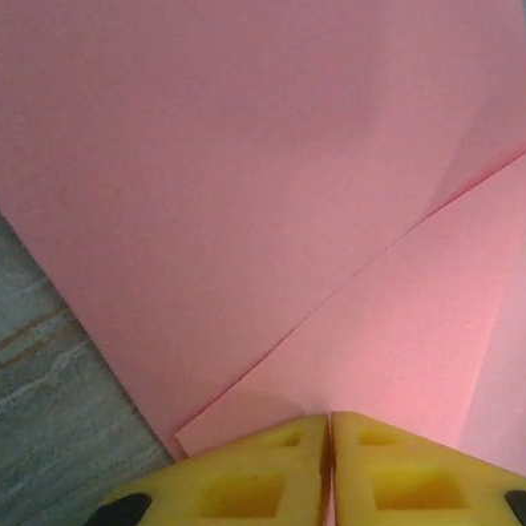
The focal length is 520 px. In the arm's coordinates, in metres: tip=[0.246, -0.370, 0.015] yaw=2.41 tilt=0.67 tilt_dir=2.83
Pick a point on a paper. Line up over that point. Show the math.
Paper: pixel (206, 117)
Spot straight below the gripper: (322, 439)
Error right in the picture ≈ -0.020 m
Error up in the picture ≈ 0.056 m
Picture right, in the arm's axes = (cos(yaw), sin(yaw)) = (cos(2.41), sin(2.41)) = (-0.744, 0.668)
Picture up, in the arm's axes = (-sin(yaw), cos(yaw)) = (-0.668, -0.744)
Move = error right * picture right + error up * picture up = -0.020 * (-0.744, 0.668) + 0.056 * (-0.668, -0.744) = (-0.023, -0.055) m
Target = tip + move = (0.246, -0.370) + (-0.023, -0.055) = (0.223, -0.425) m
Distance to move = sqrt((-0.023)^2 + (-0.055)^2) = 0.060 m
Lined up to begin with (within 0.02 m)? 0.060 >= 0.02, so no
